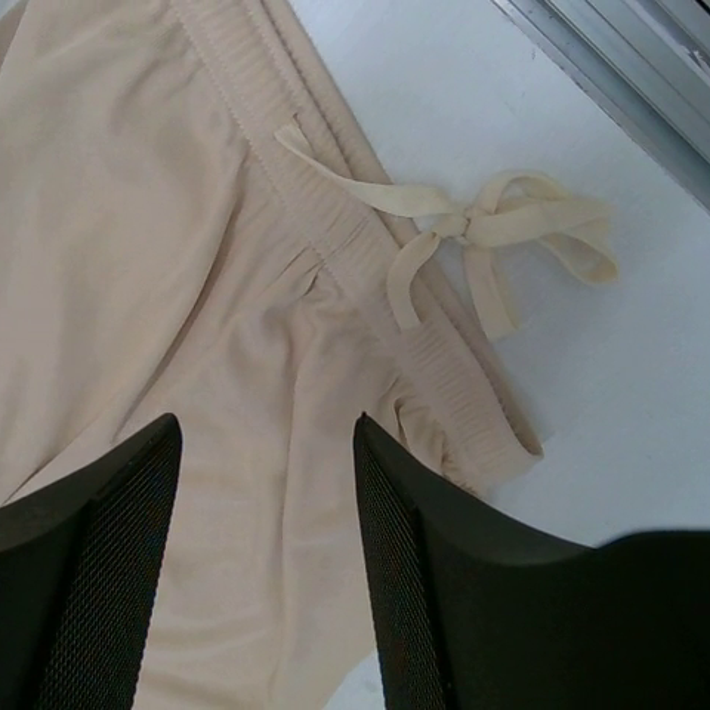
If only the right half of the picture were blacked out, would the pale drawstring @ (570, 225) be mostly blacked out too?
Yes.
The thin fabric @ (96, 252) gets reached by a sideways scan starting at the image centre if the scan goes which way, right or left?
Left.
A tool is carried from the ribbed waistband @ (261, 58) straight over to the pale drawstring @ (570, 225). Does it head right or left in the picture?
Right.
